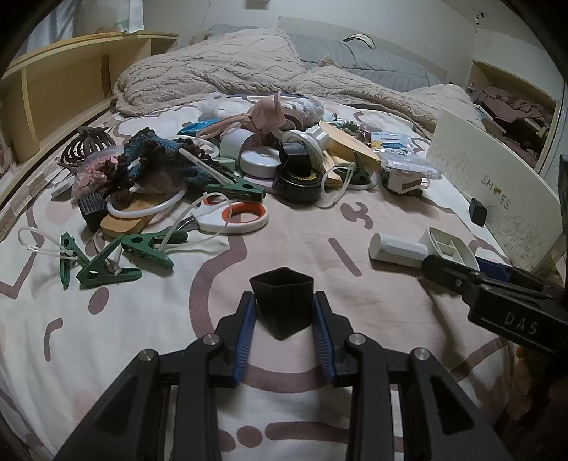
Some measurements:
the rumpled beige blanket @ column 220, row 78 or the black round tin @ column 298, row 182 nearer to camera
black round tin
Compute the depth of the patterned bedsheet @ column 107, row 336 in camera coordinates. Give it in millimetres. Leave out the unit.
89
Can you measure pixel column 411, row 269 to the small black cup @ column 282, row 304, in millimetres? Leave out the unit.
111
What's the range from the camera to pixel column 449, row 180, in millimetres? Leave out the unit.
286
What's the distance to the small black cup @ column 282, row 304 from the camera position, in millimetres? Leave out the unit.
106
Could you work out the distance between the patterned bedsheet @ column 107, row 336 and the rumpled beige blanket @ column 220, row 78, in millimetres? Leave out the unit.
625
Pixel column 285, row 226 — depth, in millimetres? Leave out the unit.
172
